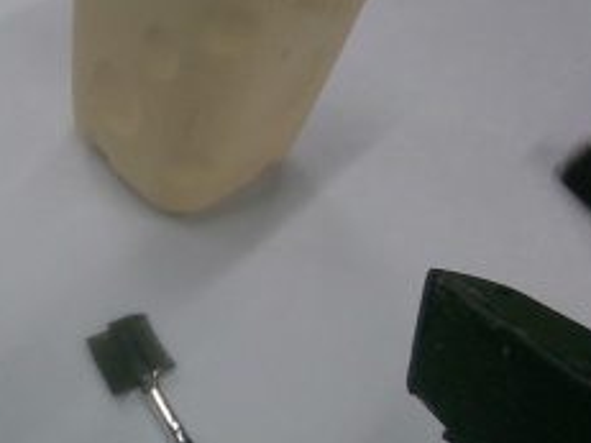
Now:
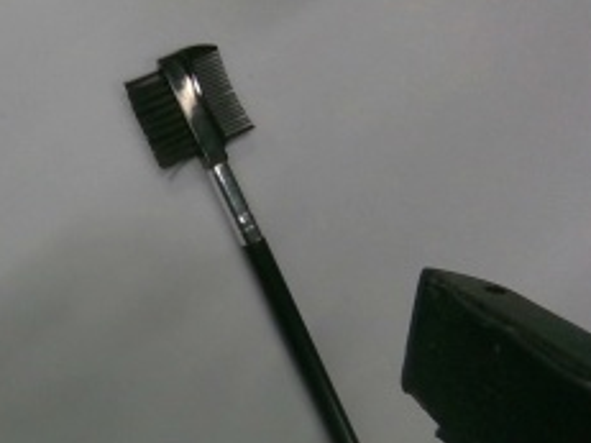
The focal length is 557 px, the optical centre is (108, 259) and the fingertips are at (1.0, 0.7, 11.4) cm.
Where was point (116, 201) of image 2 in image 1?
[81, 419]
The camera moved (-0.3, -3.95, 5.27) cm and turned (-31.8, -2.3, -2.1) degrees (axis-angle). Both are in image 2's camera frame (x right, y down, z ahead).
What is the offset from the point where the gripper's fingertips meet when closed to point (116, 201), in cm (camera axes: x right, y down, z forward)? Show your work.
Same point in image 1: (81, 419)
Lens distortion: small
With the camera's turn undone = (81, 419) rotated by (31.8, 2.3, 2.1) degrees = (104, 101)
Parallax in y = 101 - 201 = -100 px
Pixels from centre = 101 - 259 = -158 px
Depth = (focal length · move down - pixels from centre · move ahead) / parallax = (557 · (-3.95) - (-158) · 5.27) / (-100) = (-2200.15 - (-832.66)) / (-100) = -1367.49 / (-100) = 13.7 cm
Right of the camera = (x - centre x) · depth / focal length = (116 - 108) · 13.7 / 557 = 0.2 cm
Down from the camera = (y - centre y) · depth / focal length = (201 - 259) · 13.7 / 557 = -1.4 cm
Offset = (right, down, depth) - fingertips = (0.2, -1.4, 13.7) - (1.0, 0.7, 11.4) = (-0.8, -2.1, 2.3) cm
If I closed now, would that point be between the fingertips? no
